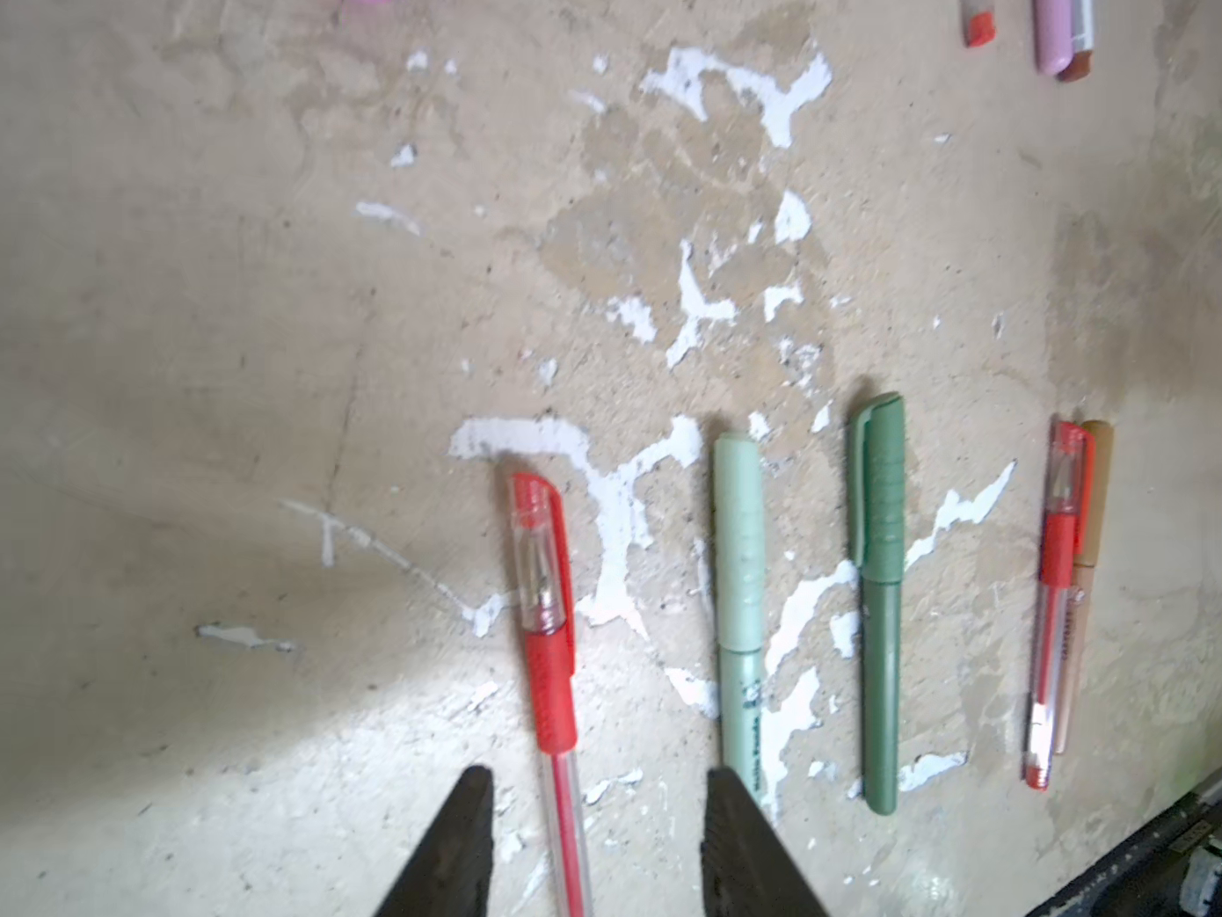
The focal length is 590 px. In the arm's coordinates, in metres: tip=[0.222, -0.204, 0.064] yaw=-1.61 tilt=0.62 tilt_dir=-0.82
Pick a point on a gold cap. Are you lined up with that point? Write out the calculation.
Gold cap: pixel (1097, 488)
Spot straight below the gripper: (486, 682)
Error right in the image ≈ 0.261 m
Error up in the image ≈ 0.036 m
Image right, in the arm's axes = (cos(yaw), sin(yaw)) = (cos(-1.61), sin(-1.61)) = (-0.039, -0.999)
Image up, in the arm's axes = (-sin(yaw), cos(yaw)) = (0.999, -0.039)
Move = error right × image right + error up × image up = 0.261 × (-0.039, -0.999) + 0.036 × (0.999, -0.039) = (0.026, -0.262) m
Goal = tip + move = (0.222, -0.204) + (0.026, -0.262) = (0.248, -0.466) m
Length of the move = √(0.026² + (-0.262)²) = 0.263 m
Lined up (within 0.02 m)? 0.263 ≥ 0.02, so no
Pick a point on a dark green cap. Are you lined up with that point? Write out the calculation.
Dark green cap: pixel (880, 488)
Spot straight below the gripper: (486, 682)
Error right in the image ≈ 0.126 m
Error up in the image ≈ 0.041 m
Image right, in the arm's axes = (cos(yaw), sin(yaw)) = (cos(-1.61), sin(-1.61)) = (-0.039, -0.999)
Image up, in the arm's axes = (-sin(yaw), cos(yaw)) = (0.999, -0.039)
Move = error right × image right + error up × image up = 0.126 × (-0.039, -0.999) + 0.041 × (0.999, -0.039) = (0.036, -0.127) m
Goal = tip + move = (0.222, -0.204) + (0.036, -0.127) = (0.258, -0.331) m
Length of the move = √(0.036² + (-0.127)²) = 0.132 m
Lined up (within 0.02 m)? 0.132 ≥ 0.02, so no
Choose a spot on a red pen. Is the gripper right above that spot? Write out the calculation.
Red pen: pixel (552, 697)
Spot straight below the gripper: (486, 682)
Error right in the image ≈ 0.013 m
Error up in the image ≈ -0.003 m
Image right, in the arm's axes = (cos(yaw), sin(yaw)) = (cos(-1.61), sin(-1.61)) = (-0.039, -0.999)
Image up, in the arm's axes = (-sin(yaw), cos(yaw)) = (0.999, -0.039)
Move = error right × image right + error up × image up = 0.013 × (-0.039, -0.999) + (-0.003) × (0.999, -0.039) = (-0.004, -0.013) m
Goal = tip + move = (0.222, -0.204) + (-0.004, -0.013) = (0.218, -0.217) m
Length of the move = √((-0.004)² + (-0.013)²) = 0.014 m
Lined up (within 0.02 m)? 0.014 < 0.02, so yes
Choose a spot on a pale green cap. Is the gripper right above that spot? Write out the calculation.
Pale green cap: pixel (739, 534)
Spot straight below the gripper: (486, 682)
Error right in the image ≈ 0.068 m
Error up in the image ≈ 0.031 m
Image right, in the arm's axes = (cos(yaw), sin(yaw)) = (cos(-1.61), sin(-1.61)) = (-0.039, -0.999)
Image up, in the arm's axes = (-sin(yaw), cos(yaw)) = (0.999, -0.039)
Move = error right × image right + error up × image up = 0.068 × (-0.039, -0.999) + 0.031 × (0.999, -0.039) = (0.028, -0.069) m
Goal = tip + move = (0.222, -0.204) + (0.028, -0.069) = (0.250, -0.273) m
Length of the move = √(0.028² + (-0.069)²) = 0.074 m
Lined up (within 0.02 m)? 0.074 ≥ 0.02, so no
